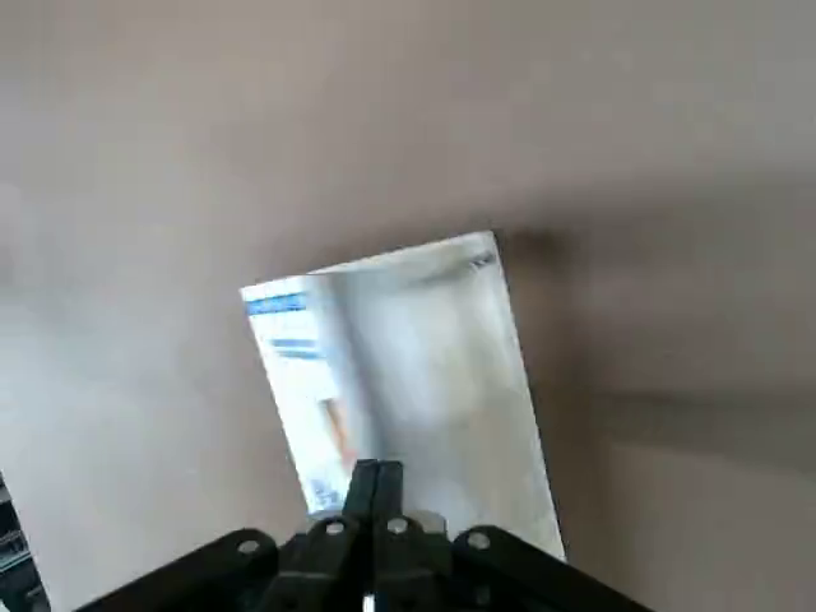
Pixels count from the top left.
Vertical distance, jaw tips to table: 9 centimetres
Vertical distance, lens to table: 19 centimetres
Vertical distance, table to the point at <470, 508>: 4 centimetres
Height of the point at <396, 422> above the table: 6 centimetres
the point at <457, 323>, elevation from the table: 3 centimetres
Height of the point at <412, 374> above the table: 5 centimetres
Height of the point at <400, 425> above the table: 6 centimetres
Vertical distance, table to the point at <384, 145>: 0 centimetres
